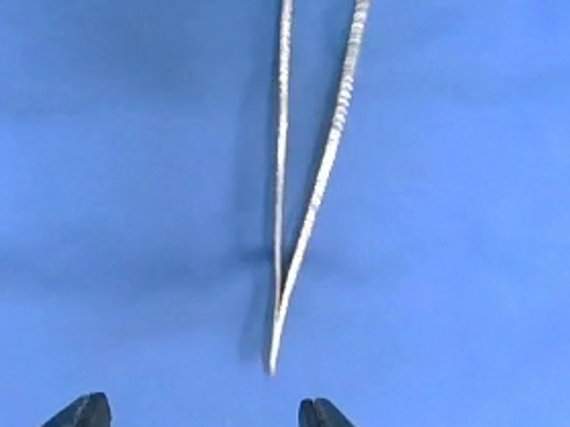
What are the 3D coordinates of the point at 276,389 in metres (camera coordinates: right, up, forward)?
(-0.003, -0.057, 0.259)

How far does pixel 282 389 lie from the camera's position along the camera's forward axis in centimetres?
26.0

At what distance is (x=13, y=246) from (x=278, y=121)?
0.078m

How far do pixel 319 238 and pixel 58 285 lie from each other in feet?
0.248

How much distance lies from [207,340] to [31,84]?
9.2cm

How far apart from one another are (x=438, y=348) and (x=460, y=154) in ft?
0.228

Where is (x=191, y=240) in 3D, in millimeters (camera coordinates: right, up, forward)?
(-26, -8, 224)

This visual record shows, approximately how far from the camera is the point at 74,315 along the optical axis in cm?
22.7

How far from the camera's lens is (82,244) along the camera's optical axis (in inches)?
8.54

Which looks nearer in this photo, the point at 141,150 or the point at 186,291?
the point at 141,150

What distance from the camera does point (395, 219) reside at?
23.8cm

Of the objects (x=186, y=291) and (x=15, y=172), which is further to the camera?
(x=186, y=291)

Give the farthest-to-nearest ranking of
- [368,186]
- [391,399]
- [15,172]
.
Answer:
[391,399]
[368,186]
[15,172]

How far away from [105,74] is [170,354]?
0.089 meters

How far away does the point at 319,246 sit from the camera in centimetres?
23.6

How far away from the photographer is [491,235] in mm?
250

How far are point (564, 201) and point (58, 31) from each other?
155 mm

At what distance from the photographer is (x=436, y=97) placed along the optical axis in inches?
8.77

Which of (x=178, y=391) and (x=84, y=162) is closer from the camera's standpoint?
(x=84, y=162)

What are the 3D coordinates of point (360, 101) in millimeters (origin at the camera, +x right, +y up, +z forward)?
(19, 29, 217)

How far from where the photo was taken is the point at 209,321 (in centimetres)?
23.9

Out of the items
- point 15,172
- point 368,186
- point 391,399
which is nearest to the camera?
point 15,172

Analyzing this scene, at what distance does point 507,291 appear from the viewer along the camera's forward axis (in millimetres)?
262
